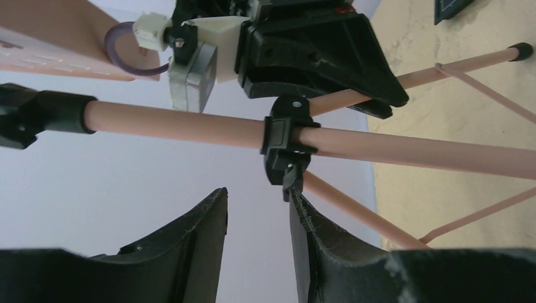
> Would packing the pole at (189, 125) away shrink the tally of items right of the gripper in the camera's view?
No
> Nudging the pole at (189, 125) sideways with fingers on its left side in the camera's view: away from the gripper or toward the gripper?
Toward the gripper
